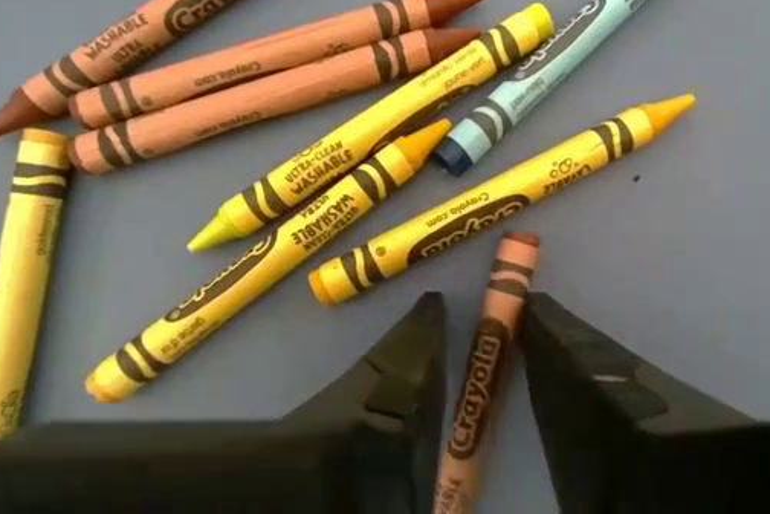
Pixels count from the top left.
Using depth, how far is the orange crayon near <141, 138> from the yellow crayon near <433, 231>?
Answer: 64 mm.
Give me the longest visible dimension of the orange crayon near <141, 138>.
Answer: 90 mm.
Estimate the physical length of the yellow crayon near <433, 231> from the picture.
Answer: 93 mm.
